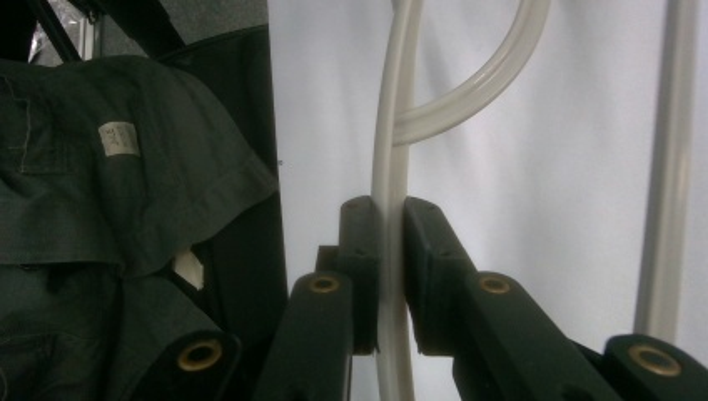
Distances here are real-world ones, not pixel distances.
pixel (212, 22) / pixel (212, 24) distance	0.6 centimeters
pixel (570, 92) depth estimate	19.3 centimeters
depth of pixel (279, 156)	22.1 centimeters
